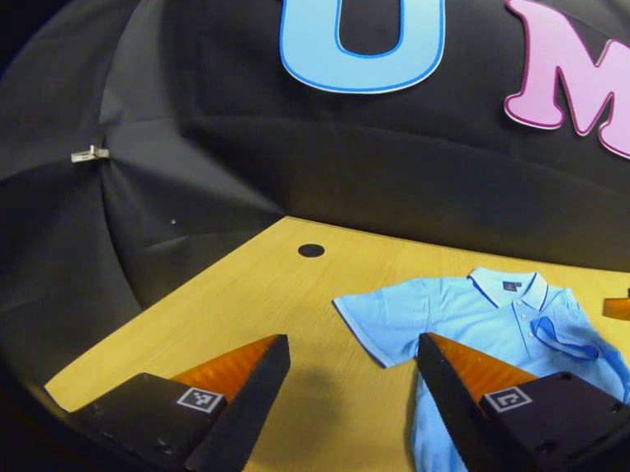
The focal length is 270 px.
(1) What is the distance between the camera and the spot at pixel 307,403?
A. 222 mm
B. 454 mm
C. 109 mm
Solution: A
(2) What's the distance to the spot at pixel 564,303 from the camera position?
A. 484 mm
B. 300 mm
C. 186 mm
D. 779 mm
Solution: B
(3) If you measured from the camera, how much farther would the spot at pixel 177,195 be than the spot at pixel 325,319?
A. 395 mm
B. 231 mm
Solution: B
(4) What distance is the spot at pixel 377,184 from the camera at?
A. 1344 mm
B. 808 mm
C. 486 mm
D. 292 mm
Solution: C
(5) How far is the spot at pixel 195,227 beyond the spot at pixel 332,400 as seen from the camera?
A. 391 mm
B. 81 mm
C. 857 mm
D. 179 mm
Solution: A
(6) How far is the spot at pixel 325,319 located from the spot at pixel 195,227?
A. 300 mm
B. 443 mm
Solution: B
